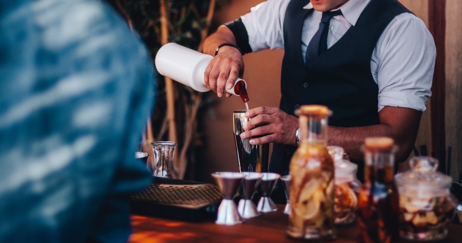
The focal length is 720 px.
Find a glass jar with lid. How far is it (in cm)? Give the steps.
Location: (424, 200)
Opposite edges: (422, 157), (426, 239)
Size in pixels = √((426 − 422)² + (239 − 157)²) = 82 px
Real size ≈ 15.9 cm
Depth = focal length × real size / size in pixels = 720 × 15.9 / 82 = 139.6 cm
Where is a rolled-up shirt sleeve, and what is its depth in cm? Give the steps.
Location: (406, 64)
Opposite edges: (402, 107), (410, 14)
Size in pixels = √((410 − 402)² + (107 − 14)²) = 93 px
Real size ≈ 27.4 cm
Depth = focal length × real size / size in pixels = 720 × 27.4 / 93 = 212.1 cm
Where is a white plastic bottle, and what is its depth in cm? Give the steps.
Location: (188, 67)
Opposite edges: (157, 53), (247, 98)
Size in pixels = √((247 − 157)² + (98 − 53)²) = 101 px
Real size ≈ 30.0 cm
Depth = focal length × real size / size in pixels = 720 × 30.0 / 101 = 213.9 cm
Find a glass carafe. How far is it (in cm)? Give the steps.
Location: (312, 179)
Opposite edges: (311, 238), (313, 105)
Size in pixels = √((313 − 311)² + (238 − 105)²) = 133 px
Real size ≈ 25.5 cm
Depth = focal length × real size / size in pixels = 720 × 25.5 / 133 = 138.0 cm
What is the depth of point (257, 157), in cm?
185.5
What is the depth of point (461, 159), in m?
2.658
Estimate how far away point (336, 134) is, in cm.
206.9
